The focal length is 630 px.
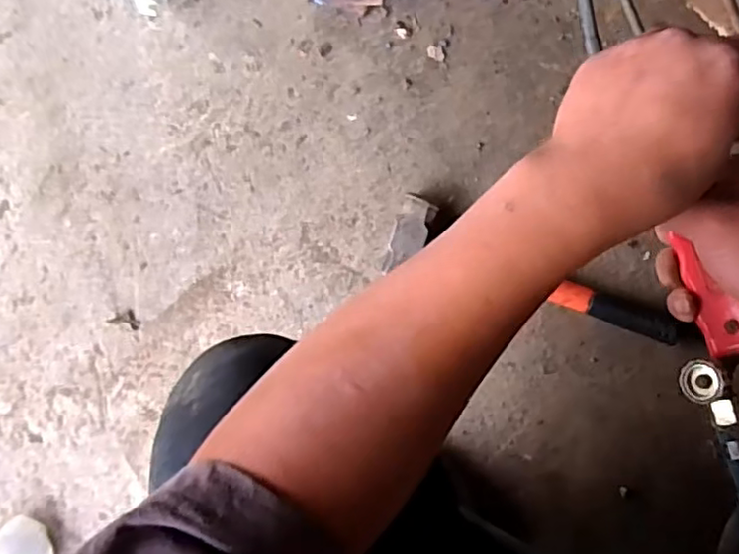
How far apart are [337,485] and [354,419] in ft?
0.091

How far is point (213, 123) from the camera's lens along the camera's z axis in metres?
0.795

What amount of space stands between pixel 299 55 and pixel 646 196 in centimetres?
57.8

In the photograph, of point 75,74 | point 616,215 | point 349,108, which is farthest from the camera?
point 75,74

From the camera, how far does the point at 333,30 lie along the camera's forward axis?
732mm

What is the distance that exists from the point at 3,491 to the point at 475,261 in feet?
2.879

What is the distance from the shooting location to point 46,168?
87.8 cm

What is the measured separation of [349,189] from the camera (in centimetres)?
74.7

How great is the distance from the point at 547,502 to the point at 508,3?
0.555m

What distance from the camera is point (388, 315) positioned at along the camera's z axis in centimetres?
28.3

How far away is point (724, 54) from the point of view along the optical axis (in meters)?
0.254

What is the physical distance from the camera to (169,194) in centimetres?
82.4

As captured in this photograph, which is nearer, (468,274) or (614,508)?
(468,274)

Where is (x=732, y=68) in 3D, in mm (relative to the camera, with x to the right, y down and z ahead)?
(161, -93, 252)

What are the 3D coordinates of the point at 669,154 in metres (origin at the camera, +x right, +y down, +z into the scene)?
(0.132, -0.054, 0.255)

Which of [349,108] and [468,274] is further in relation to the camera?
[349,108]

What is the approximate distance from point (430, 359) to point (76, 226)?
0.718 meters

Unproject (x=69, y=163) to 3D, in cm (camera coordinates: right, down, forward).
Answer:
(-36.9, -14.6, 86.1)

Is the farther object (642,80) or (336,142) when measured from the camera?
(336,142)

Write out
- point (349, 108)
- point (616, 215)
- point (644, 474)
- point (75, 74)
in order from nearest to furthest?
point (616, 215) < point (644, 474) < point (349, 108) < point (75, 74)

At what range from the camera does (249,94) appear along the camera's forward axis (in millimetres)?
775

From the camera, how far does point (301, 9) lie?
0.747 meters

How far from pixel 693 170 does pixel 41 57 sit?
85.0cm
